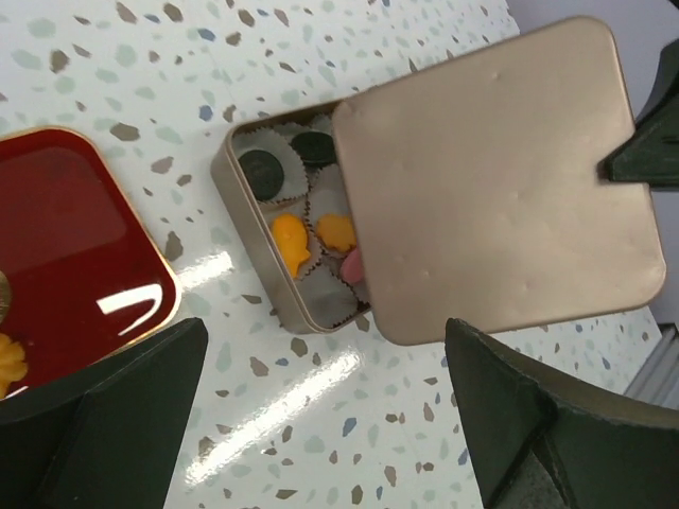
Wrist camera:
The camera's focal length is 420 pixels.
Relative to the gripper in the camera image, which side does the lid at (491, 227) occupy, left or right?
right
Relative to the lid, which way, right or left in the camera view, is the gripper's sideways misalignment?
left
